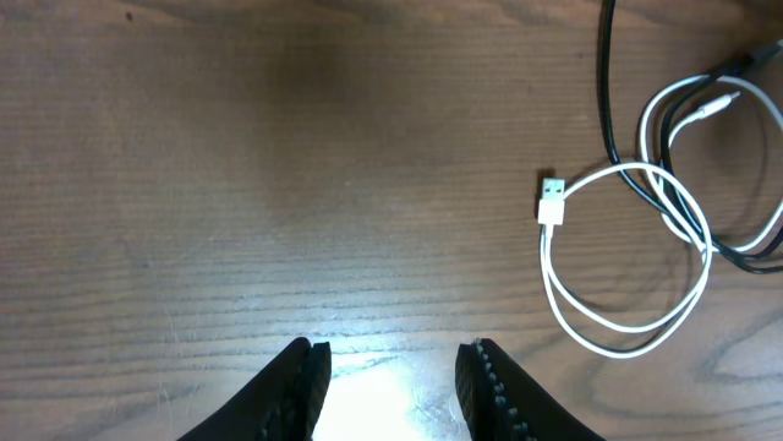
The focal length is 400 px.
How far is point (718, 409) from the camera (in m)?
0.276
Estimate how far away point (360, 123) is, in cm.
21.0
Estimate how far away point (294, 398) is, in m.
0.076
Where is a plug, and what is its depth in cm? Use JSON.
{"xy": [553, 188], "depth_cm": 23.4}
